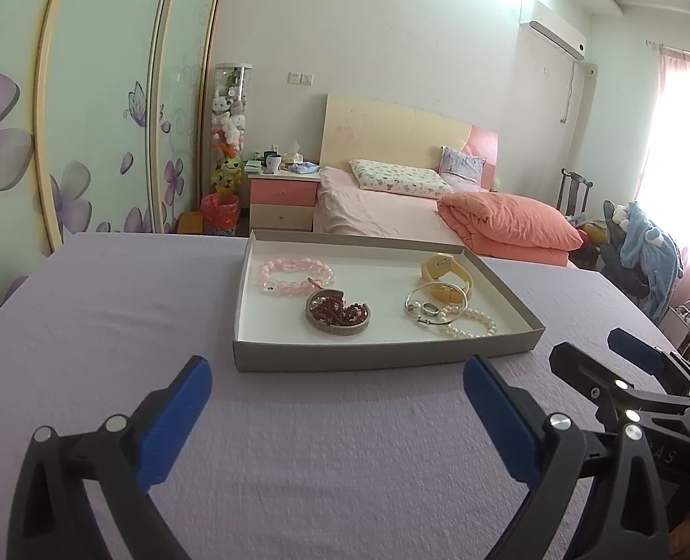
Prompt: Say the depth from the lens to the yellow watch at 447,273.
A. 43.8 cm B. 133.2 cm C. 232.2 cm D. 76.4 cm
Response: A

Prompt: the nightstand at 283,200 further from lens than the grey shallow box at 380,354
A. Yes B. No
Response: A

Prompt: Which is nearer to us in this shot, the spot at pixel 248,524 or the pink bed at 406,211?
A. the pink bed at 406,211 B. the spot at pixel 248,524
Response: B

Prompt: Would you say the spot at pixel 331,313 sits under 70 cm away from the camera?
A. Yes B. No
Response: A

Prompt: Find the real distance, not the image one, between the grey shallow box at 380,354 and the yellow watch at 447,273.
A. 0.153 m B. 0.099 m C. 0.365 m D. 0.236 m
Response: D

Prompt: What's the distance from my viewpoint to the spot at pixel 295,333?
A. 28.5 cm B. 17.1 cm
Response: A

